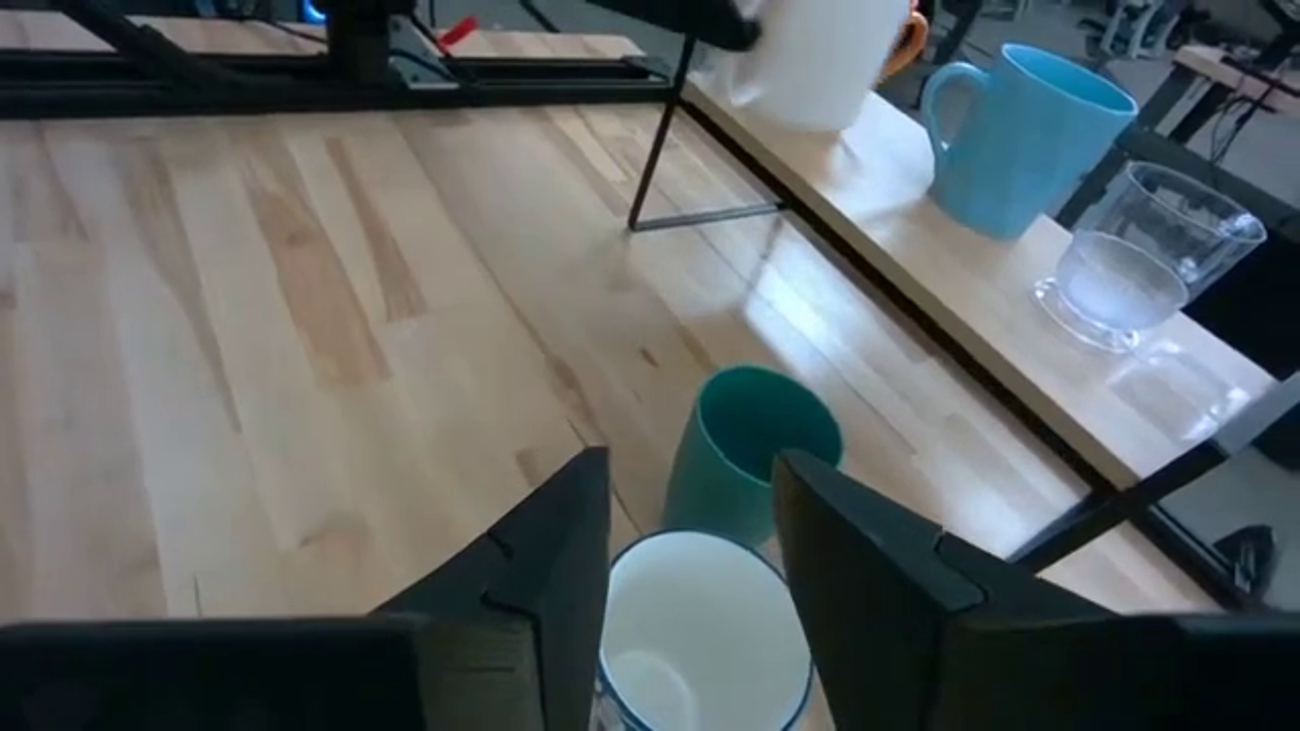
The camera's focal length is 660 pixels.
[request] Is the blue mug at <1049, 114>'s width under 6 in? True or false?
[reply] True.
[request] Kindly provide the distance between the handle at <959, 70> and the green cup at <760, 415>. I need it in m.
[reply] 0.255 m.
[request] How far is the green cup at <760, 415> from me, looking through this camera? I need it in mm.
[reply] 369 mm.
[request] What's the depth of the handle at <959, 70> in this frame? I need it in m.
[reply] 0.413 m.
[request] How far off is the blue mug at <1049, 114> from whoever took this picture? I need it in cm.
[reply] 38.3 cm.
